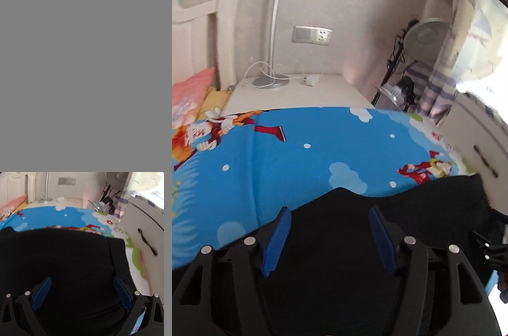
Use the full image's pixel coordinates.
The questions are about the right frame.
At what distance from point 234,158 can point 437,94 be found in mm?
627

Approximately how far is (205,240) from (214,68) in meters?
0.693

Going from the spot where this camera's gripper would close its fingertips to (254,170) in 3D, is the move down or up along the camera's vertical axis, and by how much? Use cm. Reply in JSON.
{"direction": "up", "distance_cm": 3.3}

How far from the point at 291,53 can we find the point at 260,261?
78.8 centimetres

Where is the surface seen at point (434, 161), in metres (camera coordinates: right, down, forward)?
(0.257, -0.019, 0.379)

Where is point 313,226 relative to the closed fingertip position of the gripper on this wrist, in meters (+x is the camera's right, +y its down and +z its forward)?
(-0.022, 0.031, 0.046)

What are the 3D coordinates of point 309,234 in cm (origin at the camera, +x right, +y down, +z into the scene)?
(-3.3, 7.5, 16.9)

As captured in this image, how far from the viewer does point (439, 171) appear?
354 millimetres

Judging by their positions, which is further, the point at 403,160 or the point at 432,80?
the point at 432,80

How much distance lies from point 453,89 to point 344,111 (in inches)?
15.37

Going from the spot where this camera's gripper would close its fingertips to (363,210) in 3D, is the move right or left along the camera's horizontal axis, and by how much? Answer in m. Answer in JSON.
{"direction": "right", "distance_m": 0.040}

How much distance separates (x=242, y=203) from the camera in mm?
192

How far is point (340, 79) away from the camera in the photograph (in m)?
0.715

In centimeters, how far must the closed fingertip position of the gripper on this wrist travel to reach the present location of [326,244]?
6.2

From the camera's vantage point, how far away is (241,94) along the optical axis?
0.457 m

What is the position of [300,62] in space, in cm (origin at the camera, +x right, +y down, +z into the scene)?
(-17.8, -50.3, 62.3)

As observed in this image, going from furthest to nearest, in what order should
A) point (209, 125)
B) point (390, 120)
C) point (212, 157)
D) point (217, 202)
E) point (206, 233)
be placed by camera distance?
1. point (390, 120)
2. point (209, 125)
3. point (212, 157)
4. point (217, 202)
5. point (206, 233)

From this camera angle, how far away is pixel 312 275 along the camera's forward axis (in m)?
0.144

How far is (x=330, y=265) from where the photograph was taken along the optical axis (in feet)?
0.509

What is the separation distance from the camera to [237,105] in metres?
0.406

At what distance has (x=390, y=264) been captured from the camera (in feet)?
0.230

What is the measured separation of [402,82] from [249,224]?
27.79 inches

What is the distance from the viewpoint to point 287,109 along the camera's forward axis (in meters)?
0.365

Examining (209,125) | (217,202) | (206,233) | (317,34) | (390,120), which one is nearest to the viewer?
(206,233)

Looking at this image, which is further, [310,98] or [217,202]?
[310,98]

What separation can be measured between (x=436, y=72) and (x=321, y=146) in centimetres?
51.6

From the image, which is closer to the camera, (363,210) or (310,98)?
(363,210)
